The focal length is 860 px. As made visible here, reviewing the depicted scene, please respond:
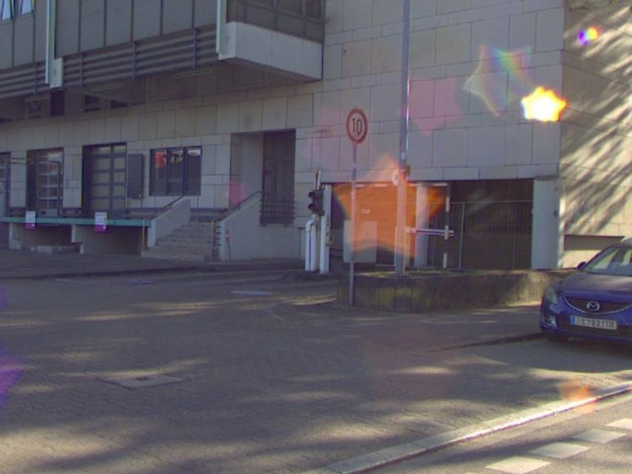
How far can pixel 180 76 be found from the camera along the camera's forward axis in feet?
97.3

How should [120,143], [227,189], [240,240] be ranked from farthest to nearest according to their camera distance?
[120,143] > [227,189] > [240,240]

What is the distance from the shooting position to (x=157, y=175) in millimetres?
30655

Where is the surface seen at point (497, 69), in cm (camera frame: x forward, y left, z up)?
(2315, -431, 403)

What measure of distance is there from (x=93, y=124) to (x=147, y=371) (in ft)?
85.3

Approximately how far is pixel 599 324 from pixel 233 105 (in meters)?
18.1

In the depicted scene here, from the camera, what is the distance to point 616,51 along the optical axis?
24621 millimetres

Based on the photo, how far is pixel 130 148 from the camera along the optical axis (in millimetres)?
31239

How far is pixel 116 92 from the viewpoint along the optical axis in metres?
29.7

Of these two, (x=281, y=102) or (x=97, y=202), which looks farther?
(x=97, y=202)

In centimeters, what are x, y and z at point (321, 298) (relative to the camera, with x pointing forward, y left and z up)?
(1494, -5, -99)

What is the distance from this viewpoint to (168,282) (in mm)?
17257

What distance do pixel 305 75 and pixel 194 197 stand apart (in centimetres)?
583

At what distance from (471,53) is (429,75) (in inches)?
48.4

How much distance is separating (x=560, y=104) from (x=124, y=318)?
46.5 feet

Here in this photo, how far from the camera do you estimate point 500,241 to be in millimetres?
35501

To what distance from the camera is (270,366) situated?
8.86 meters

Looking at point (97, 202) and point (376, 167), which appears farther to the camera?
point (97, 202)

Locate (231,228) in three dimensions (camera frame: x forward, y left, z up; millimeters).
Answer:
(24212, 2385, 230)

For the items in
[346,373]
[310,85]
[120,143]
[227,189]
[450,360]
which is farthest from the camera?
[120,143]

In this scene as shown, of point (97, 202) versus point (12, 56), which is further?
point (97, 202)

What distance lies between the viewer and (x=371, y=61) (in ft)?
82.8

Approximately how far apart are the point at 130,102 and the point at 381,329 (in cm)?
2168
